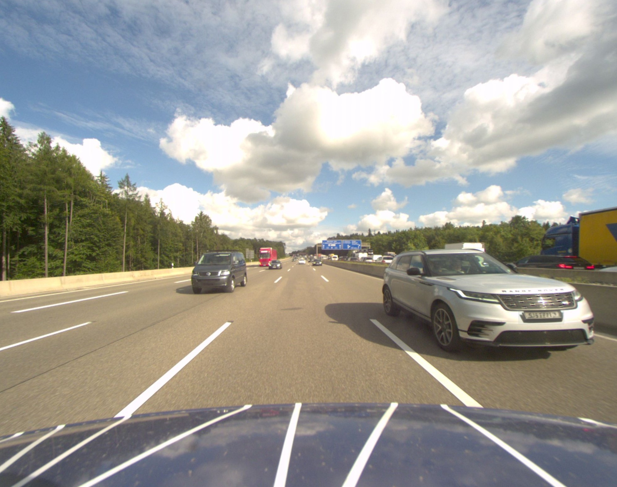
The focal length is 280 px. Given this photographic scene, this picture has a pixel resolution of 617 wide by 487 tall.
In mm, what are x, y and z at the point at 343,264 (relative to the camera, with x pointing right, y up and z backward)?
(5140, -3347, -42587)

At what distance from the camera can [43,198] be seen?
47.9 m

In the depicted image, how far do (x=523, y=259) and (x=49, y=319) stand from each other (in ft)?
183

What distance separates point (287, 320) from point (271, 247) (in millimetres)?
55685

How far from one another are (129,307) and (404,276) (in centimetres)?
971

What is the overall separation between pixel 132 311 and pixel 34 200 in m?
64.6

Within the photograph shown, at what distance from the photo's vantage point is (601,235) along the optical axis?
1604cm

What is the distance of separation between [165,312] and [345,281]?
40.3 feet

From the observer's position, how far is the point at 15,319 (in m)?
8.28

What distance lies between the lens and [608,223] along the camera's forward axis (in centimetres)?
1571

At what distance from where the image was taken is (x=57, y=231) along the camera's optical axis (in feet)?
177

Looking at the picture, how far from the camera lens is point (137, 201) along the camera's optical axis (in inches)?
2680

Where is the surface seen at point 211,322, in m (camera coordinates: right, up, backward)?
(-2.65, -2.16, -7.52)

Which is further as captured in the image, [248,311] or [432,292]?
[248,311]

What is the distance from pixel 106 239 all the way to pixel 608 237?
68.1 m

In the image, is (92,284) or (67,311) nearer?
(67,311)

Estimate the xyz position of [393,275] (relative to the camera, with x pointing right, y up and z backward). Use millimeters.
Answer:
(2208, -872, -7477)

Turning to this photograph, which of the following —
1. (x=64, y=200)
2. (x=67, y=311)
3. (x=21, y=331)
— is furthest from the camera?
(x=64, y=200)

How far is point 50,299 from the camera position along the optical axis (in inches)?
518

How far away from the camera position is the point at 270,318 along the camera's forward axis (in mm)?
7878

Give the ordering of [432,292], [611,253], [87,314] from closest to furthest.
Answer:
[432,292]
[87,314]
[611,253]

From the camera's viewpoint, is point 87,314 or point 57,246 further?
point 57,246

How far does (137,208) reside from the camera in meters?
68.0
